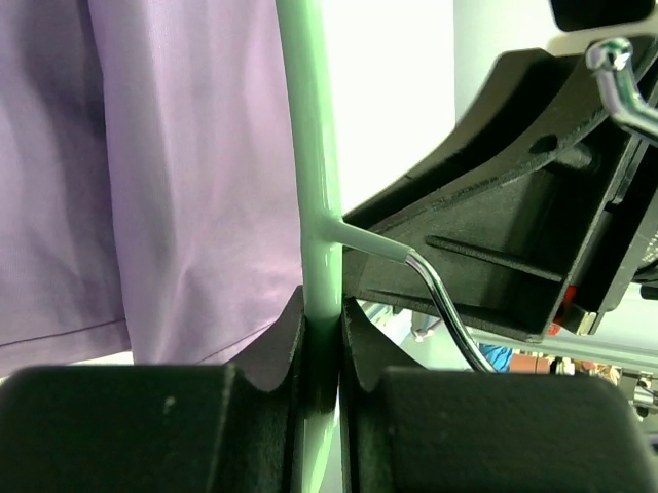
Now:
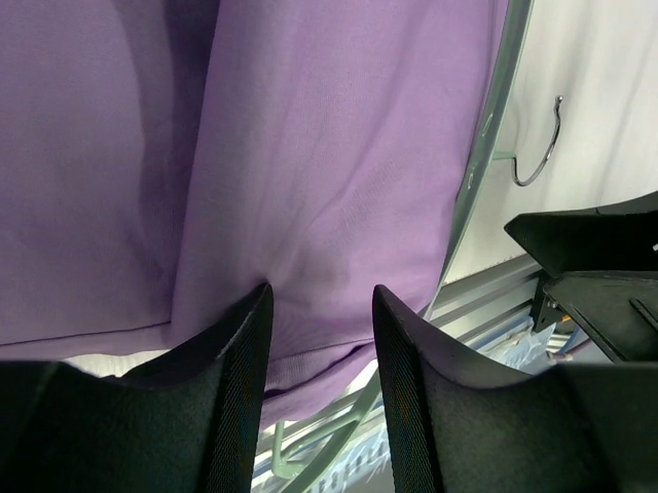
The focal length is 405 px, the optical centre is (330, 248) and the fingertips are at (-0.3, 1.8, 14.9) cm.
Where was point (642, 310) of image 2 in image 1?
[447, 246]
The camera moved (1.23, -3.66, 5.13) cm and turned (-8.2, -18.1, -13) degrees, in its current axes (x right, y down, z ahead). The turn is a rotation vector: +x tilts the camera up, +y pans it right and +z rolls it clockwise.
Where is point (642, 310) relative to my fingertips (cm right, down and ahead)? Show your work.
In image 1: (447, 246)
Lens distortion: small
Without the rotation = (447, 246) rotated by (8.2, 18.1, 13) degrees = (610, 230)
Disparity in y = 230 − 310 = -80 px
Pixels from centre = 230 − 248 = -18 px
Depth = (focal length × move down − pixels from centre × move ahead) / disparity = (405 × (-3.66) − (-18) × 5.13) / (-80) = (-1482.3 − (-92.34)) / (-80) = -1389.96 / (-80) = 17.4 cm
Right of the camera ≈ 13.6 cm
Down from the camera ≈ 2.7 cm
From the fingertips = (right, down, depth) − fingertips = (13.6, 2.7, 17.4) − (-0.3, 1.8, 14.9) = (13.9, 0.9, 2.5) cm
Between the fingers? no
